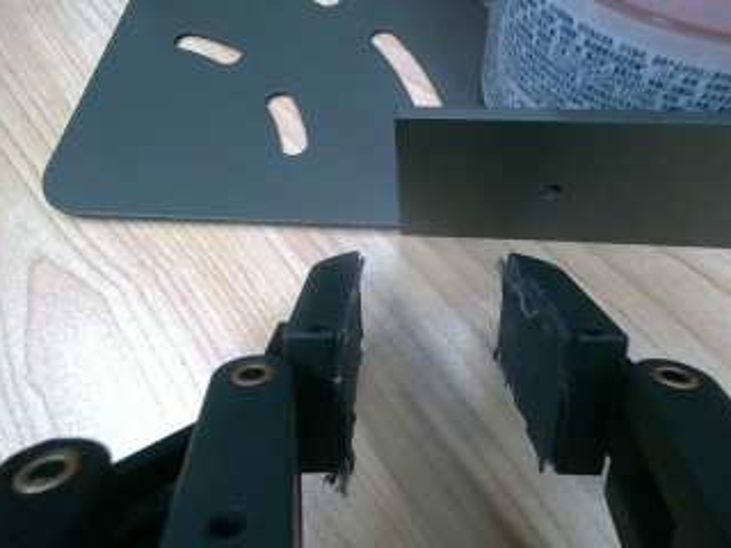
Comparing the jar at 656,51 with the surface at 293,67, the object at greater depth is the surface at 293,67.
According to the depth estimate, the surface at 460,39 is 16 centimetres from the camera.
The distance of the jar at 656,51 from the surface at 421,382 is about 8 centimetres.
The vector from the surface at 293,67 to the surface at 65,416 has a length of 11 centimetres.
